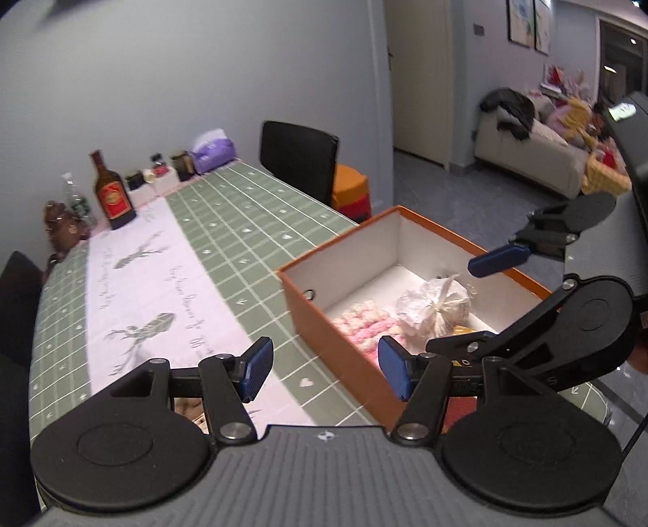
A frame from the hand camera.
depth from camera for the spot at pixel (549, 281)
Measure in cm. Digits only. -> 137.9
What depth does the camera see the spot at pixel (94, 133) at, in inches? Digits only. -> 27.5
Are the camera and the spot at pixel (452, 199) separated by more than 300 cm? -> No.
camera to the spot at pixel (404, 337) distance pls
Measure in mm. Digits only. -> 367
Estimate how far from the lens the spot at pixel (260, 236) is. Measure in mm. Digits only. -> 619
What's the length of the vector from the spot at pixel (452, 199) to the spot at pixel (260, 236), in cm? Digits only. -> 185.5
